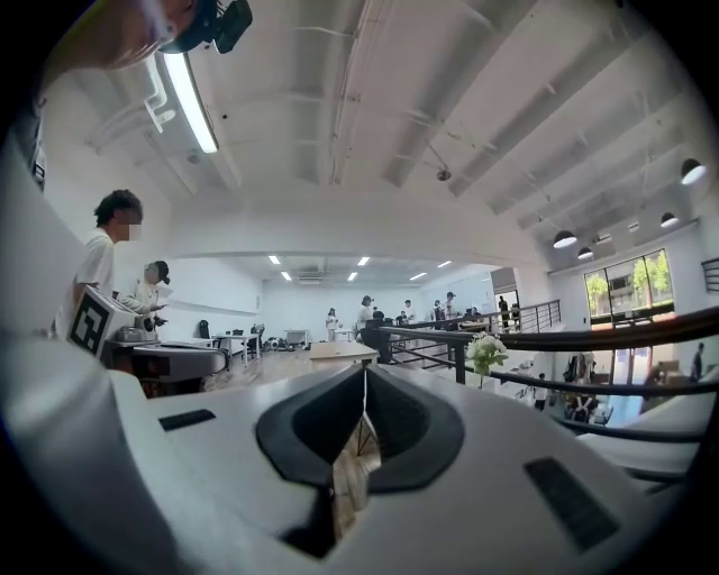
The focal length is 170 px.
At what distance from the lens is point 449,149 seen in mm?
2237

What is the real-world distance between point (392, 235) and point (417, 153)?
1391 millimetres

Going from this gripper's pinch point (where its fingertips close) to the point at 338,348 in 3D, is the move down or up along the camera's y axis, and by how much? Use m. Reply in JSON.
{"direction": "down", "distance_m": 0.886}

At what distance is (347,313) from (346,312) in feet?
0.174

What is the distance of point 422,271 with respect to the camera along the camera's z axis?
5.423 meters

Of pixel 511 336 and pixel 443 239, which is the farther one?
pixel 443 239

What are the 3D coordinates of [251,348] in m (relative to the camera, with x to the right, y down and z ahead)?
(-3.602, 2.091, 4.525)

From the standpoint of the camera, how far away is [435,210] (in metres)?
3.149

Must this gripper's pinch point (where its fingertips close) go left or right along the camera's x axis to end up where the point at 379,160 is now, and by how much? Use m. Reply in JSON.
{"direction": "right", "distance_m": 0.233}

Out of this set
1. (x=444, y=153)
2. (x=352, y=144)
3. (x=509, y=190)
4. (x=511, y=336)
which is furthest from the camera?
(x=509, y=190)

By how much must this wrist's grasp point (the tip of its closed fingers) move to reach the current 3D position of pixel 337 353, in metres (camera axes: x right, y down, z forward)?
(-0.338, 0.823, 1.874)

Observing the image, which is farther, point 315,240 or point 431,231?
point 431,231

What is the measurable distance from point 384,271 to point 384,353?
3.808 meters

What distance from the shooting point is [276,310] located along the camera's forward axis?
5.499 metres

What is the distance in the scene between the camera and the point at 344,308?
5537 mm

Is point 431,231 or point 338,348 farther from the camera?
point 431,231

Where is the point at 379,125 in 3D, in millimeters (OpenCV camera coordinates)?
(187, -2159, 1814)

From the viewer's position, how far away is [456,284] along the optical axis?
5233 mm

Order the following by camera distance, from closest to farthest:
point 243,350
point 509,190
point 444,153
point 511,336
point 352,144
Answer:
1. point 511,336
2. point 352,144
3. point 444,153
4. point 509,190
5. point 243,350

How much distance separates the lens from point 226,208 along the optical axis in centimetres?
210.7

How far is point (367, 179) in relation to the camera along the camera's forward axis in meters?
2.829

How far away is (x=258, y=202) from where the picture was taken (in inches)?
89.23

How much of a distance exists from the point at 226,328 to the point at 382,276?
5213 millimetres

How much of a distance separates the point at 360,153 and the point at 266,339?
6.279 meters

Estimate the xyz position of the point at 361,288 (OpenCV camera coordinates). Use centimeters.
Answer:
(-14.6, 19.2, 576.5)

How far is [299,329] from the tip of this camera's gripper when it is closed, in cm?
613.7

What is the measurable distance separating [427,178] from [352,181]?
1.495 meters
